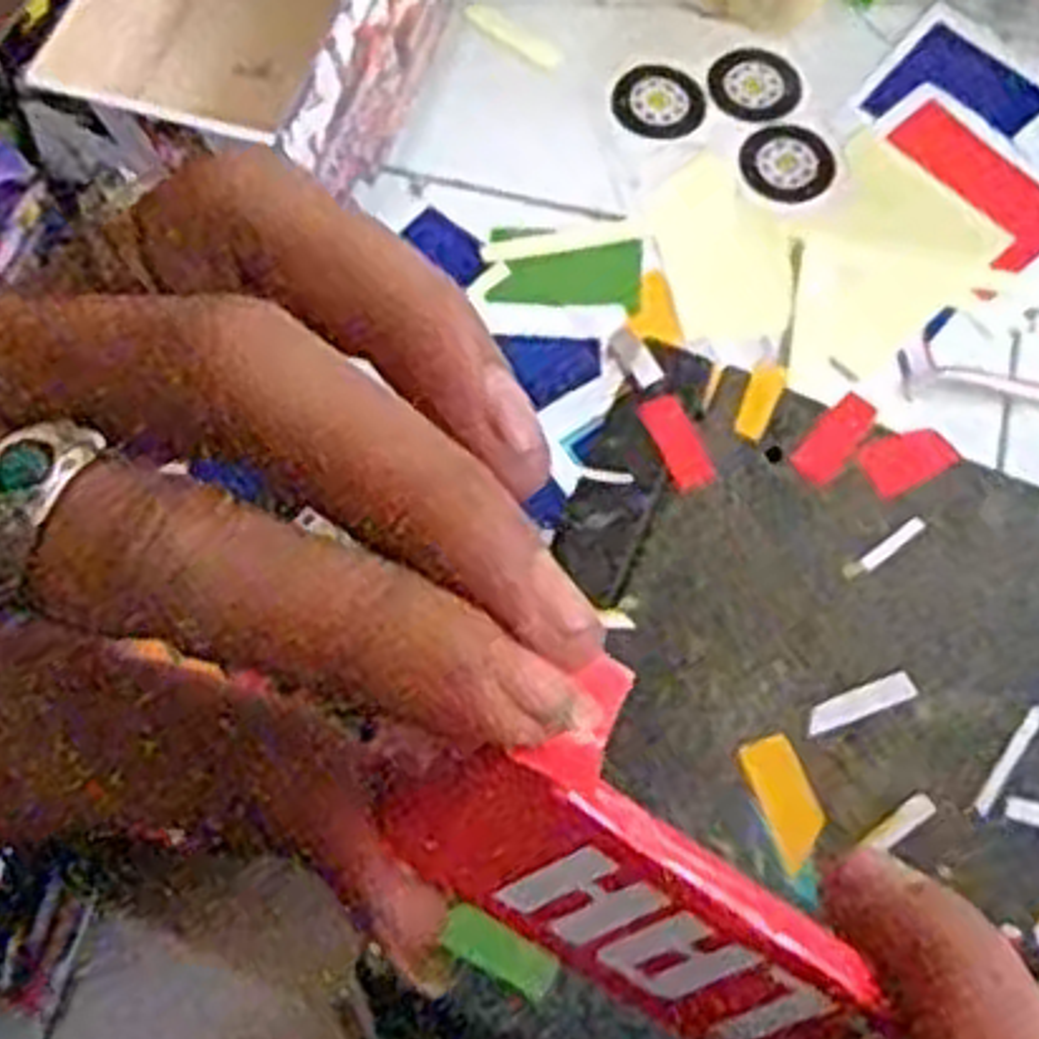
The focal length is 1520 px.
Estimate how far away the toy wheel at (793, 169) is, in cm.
92.8
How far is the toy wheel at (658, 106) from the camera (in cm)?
94.1
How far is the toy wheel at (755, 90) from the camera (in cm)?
95.4
